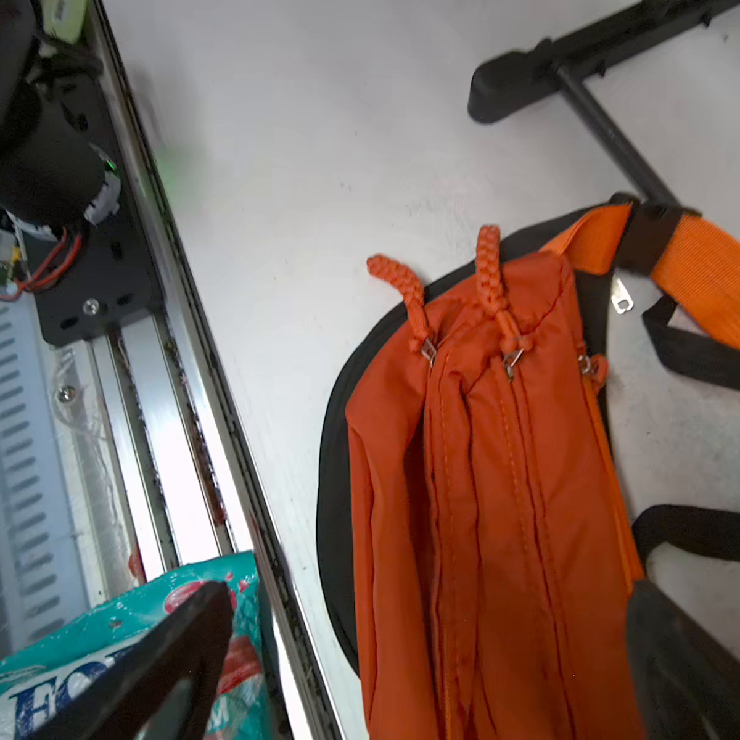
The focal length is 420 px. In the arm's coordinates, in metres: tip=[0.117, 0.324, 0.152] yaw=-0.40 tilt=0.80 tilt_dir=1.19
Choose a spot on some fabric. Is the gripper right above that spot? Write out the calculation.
Fabric: pixel (480, 480)
Spot straight below the gripper: (434, 560)
Offset right in the image ≈ 0.022 m
Offset up in the image ≈ 0.035 m
Image right, in the arm's axes = (cos(yaw), sin(yaw)) = (cos(-0.40), sin(-0.40)) = (0.921, -0.389)
Image up, in the arm's axes = (-sin(yaw), cos(yaw)) = (0.389, 0.921)
Move = offset right × image right + offset up × image up = 0.022 × (0.921, -0.389) + 0.035 × (0.389, 0.921) = (0.034, 0.024) m
Goal = tip + move = (0.117, 0.324) + (0.034, 0.024) = (0.151, 0.348) m
Length of the move = √(0.034² + 0.024²) = 0.042 m
Lined up (within 0.02 m)? 0.042 ≥ 0.02, so no
